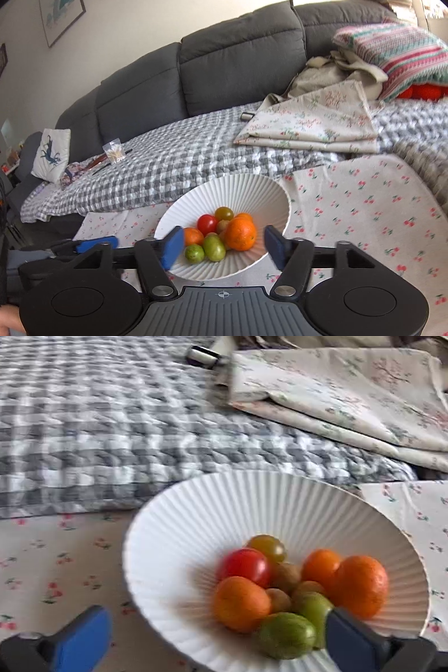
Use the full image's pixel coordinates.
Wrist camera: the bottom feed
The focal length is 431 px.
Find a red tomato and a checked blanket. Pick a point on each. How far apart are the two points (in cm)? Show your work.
Red tomato: at (245, 565), depth ≈ 28.8 cm
Checked blanket: at (22, 424), depth ≈ 37.1 cm
Offset in the image plane ≈ 23.5 cm
Depth offset = 37.1 - 28.8 = 8.3 cm
Distance = √(offset in the image plane² + depth offset²) = √(23.5² + 8.3²) = 24.9 cm
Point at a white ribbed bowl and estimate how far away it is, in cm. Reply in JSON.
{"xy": [201, 517], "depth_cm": 34.0}
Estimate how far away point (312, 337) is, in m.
0.64
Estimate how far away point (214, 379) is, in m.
0.53
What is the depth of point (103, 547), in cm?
33.3
